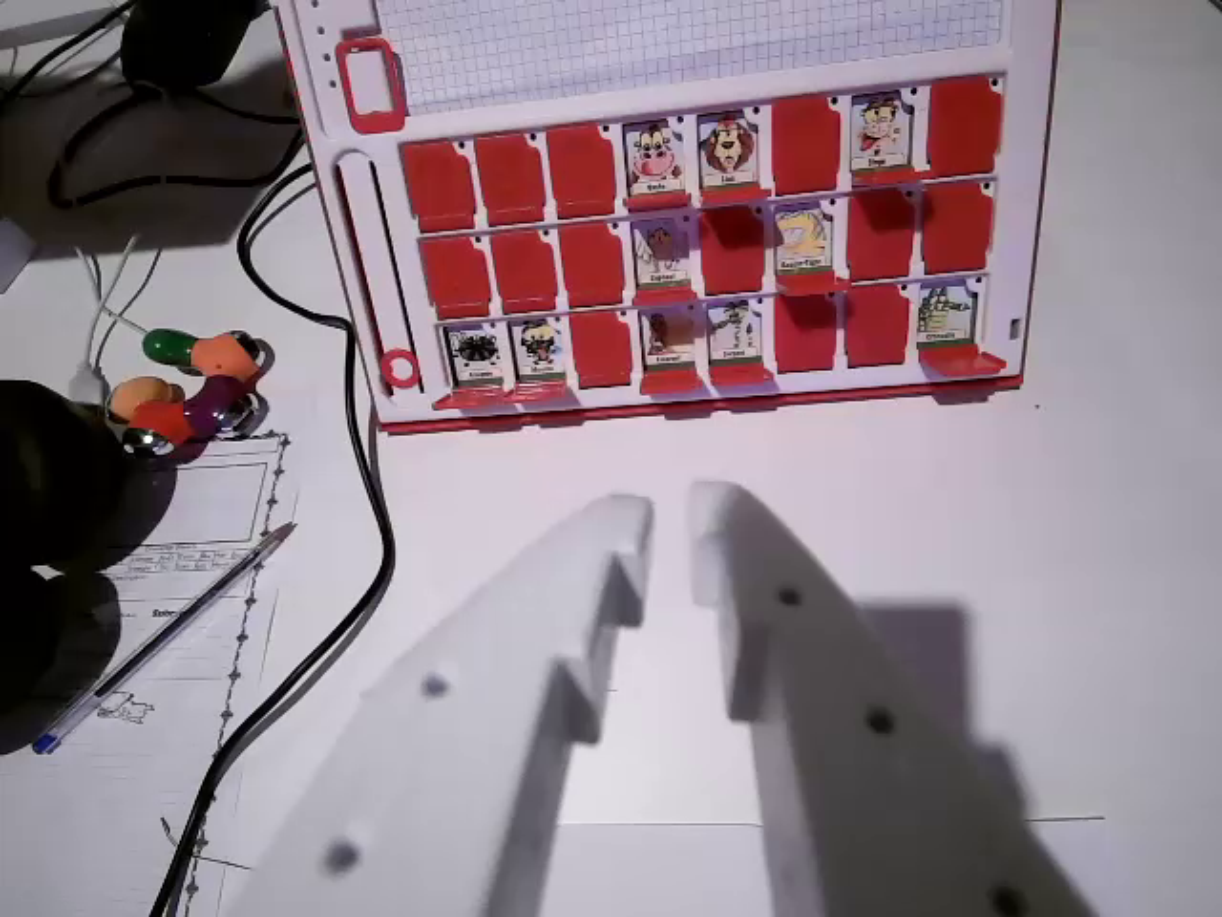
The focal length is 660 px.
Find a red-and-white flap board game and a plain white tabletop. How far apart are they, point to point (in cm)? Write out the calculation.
Red-and-white flap board game: at (669, 211), depth: about 28.8 cm
Plain white tabletop: at (1070, 574), depth: about 27.3 cm
Offset in the image plane: about 22.5 cm
Depth offset = 28.8 - 27.3 = 1.5 cm
Total distance = sqrt(offset in the image plane^2 + depth offset^2) = sqrt(22.5^2 + 1.5^2) = 22.5 cm
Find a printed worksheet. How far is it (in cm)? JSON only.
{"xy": [172, 574], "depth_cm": 32.2}
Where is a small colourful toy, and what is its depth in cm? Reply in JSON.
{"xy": [214, 404], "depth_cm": 34.0}
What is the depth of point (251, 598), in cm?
31.3
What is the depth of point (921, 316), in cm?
29.7
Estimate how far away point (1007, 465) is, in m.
0.295
